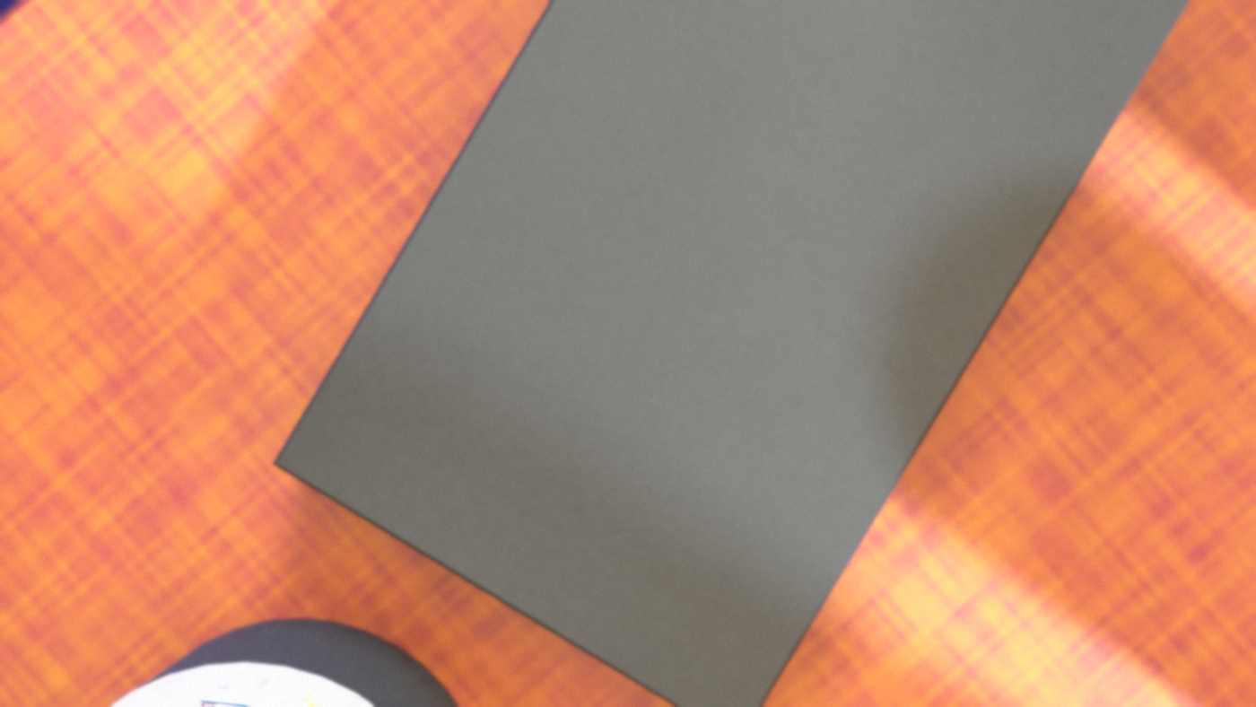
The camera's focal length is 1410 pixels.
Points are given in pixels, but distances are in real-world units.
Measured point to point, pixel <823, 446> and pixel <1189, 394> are 8 cm apart.
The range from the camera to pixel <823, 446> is 25 cm.
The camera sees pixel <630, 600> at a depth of 25 cm.
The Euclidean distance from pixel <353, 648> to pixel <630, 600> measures 5 cm.
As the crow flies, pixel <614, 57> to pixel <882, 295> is 6 cm.
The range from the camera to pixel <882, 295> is 25 cm.
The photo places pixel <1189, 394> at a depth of 28 cm.
